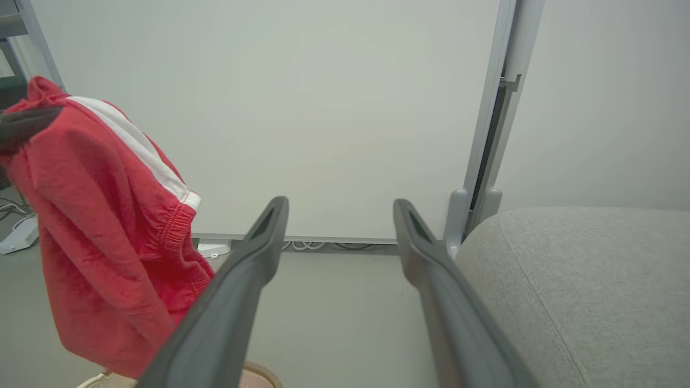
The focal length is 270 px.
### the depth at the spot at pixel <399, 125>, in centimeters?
I'd estimate 57.6 cm.

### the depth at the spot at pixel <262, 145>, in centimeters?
I'd estimate 62.4 cm.

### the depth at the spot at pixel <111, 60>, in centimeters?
I'd estimate 55.2 cm.

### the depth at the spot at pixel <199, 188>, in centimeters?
I'd estimate 69.9 cm.

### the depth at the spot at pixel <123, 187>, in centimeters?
I'd estimate 15.4 cm.

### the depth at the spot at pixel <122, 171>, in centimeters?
I'd estimate 15.3 cm.

